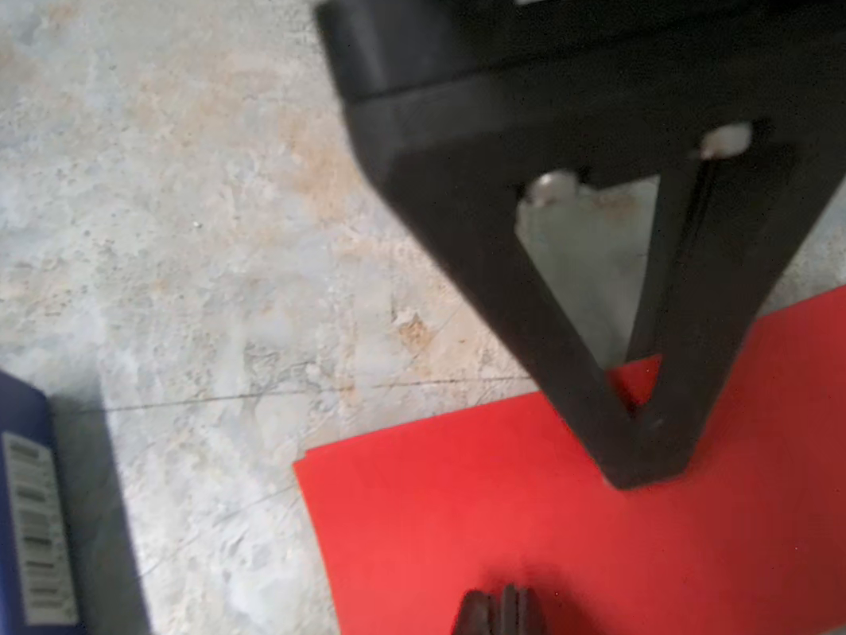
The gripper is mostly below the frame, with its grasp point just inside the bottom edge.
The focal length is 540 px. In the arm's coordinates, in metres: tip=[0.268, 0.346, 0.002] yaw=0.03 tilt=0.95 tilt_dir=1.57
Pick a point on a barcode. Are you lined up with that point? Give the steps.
Barcode: pixel (45, 537)
Spot straight below the gripper: (493, 628)
Gap right in the picture ≈ -0.080 m
Gap up in the picture ≈ 0.012 m
Picture right, in the arm's axes = (cos(yaw), sin(yaw)) = (cos(0.03), sin(0.03)) = (1.000, 0.030)
Picture up, in the arm's axes = (-sin(yaw), cos(yaw)) = (-0.030, 1.000)
Move = gap right × picture right + gap up × picture up = -0.080 × (1.000, 0.030) + 0.012 × (-0.030, 1.000) = (-0.080, 0.010) m
Target = tip + move = (0.268, 0.346) + (-0.080, 0.010) = (0.188, 0.356) m
Length of the move = √((-0.080)² + 0.010²) = 0.081 m
Lined up (within 0.02 m)? 0.081 ≥ 0.02, so no
